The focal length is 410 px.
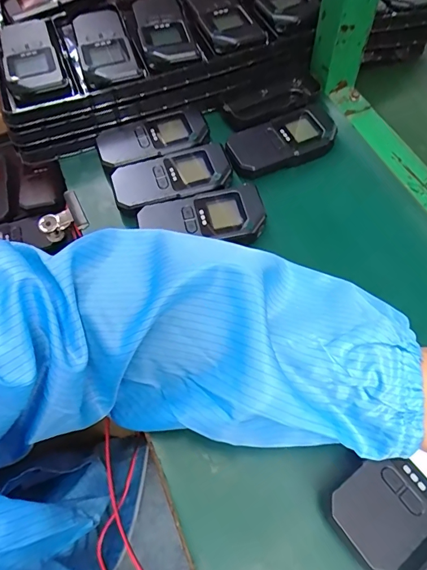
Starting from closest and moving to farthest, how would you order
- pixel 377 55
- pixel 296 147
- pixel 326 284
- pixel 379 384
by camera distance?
1. pixel 379 384
2. pixel 326 284
3. pixel 296 147
4. pixel 377 55

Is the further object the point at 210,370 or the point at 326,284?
the point at 326,284

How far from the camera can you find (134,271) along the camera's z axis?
0.987ft

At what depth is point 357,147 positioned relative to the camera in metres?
0.427

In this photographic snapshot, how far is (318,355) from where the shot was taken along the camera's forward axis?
272 mm

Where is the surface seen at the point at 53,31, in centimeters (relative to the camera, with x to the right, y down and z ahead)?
(-17.8, -28.2, 45.4)

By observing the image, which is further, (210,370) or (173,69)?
(173,69)

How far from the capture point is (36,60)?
42.8cm

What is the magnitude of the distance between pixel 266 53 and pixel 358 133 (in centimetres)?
13.2

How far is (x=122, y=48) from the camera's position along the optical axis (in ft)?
1.398

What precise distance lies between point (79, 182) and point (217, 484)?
0.317 meters

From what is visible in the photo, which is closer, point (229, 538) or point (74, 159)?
point (229, 538)

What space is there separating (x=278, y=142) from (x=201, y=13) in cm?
17.5

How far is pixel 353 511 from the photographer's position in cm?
25.6

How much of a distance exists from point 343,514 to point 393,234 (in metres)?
0.244

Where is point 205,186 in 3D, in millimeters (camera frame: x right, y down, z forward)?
(-8, -94, 390)

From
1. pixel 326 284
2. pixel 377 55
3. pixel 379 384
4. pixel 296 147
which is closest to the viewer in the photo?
pixel 379 384

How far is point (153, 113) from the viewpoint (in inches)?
17.07

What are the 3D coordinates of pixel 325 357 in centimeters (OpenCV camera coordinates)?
(7.4, 4.8, 27.1)

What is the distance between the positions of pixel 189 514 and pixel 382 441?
13.9cm

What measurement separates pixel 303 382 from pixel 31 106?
359mm

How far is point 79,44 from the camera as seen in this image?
0.434 metres

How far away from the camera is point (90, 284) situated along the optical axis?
0.977 ft
